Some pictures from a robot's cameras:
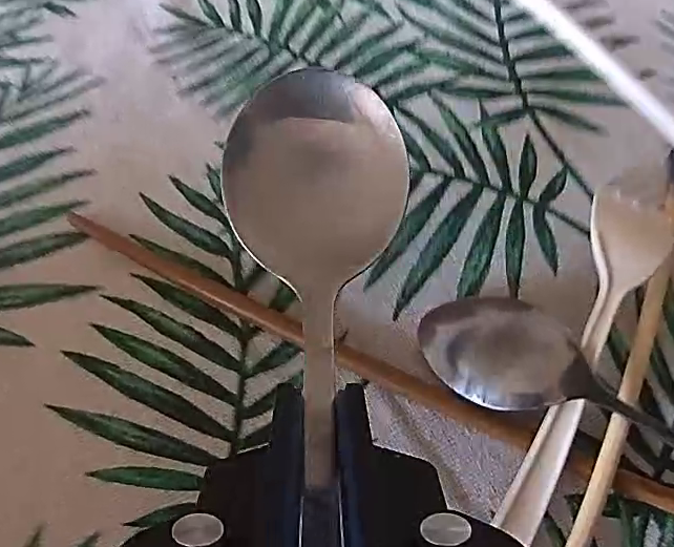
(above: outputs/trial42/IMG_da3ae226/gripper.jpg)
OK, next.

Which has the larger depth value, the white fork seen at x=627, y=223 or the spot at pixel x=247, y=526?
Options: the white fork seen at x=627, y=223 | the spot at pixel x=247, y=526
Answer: the white fork seen at x=627, y=223
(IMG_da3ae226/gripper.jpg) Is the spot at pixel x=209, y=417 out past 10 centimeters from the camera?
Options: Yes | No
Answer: Yes
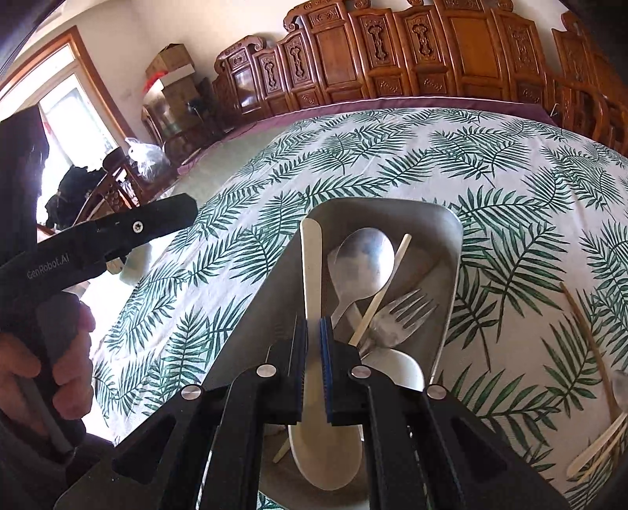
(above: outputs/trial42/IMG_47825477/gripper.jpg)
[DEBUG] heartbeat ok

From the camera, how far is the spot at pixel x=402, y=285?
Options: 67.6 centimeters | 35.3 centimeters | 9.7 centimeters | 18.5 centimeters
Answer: 18.5 centimeters
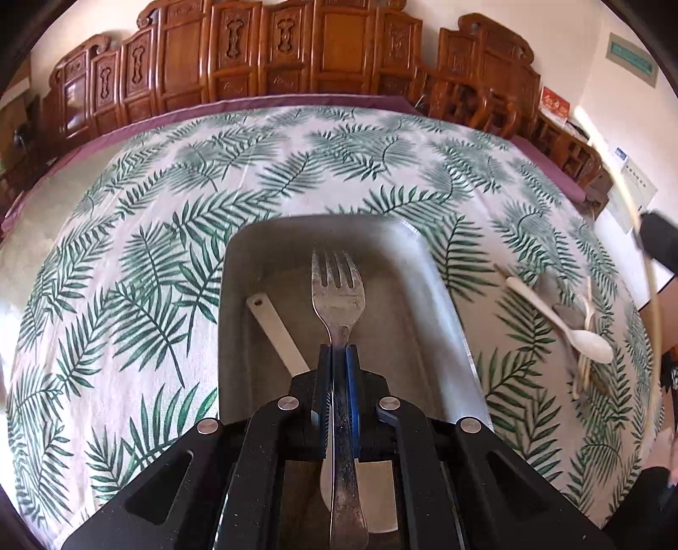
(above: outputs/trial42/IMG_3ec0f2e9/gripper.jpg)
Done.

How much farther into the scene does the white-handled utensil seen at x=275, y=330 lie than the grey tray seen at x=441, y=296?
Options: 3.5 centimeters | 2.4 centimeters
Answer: 2.4 centimeters
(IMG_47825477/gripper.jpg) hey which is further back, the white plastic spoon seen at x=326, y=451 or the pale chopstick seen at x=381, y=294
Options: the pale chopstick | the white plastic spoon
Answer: the pale chopstick
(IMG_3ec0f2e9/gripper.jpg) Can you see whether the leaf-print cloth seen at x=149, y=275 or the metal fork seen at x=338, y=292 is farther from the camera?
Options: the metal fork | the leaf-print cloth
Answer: the leaf-print cloth
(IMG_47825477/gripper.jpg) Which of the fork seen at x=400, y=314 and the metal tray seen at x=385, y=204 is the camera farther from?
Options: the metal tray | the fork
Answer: the metal tray
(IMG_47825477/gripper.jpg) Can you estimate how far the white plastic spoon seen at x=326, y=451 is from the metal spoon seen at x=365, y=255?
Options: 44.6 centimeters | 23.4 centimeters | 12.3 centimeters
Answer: 12.3 centimeters
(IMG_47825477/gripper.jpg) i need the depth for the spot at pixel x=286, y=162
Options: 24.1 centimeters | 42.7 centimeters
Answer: 42.7 centimeters
